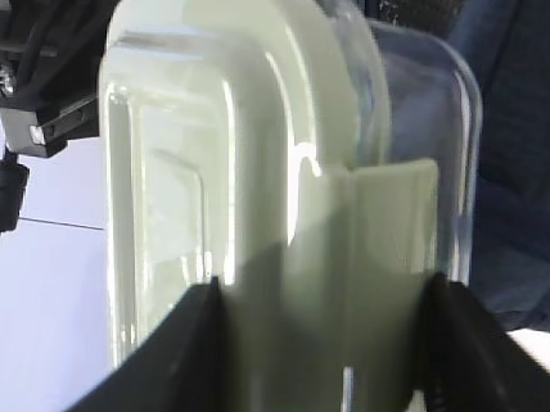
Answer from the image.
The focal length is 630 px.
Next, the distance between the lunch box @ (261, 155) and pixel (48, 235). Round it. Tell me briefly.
From the lunch box @ (261, 155) to pixel (48, 235) it is 95cm.
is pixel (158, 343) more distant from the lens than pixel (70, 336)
No
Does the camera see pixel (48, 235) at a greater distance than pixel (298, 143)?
Yes
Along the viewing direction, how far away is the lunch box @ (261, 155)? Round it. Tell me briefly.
From where the picture was taken, the lunch box @ (261, 155) is about 10cm away.
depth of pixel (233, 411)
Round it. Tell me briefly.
The distance between the lens and pixel (233, 411) is 11cm.
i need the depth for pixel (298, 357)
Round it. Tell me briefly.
The depth of pixel (298, 357) is 10cm.
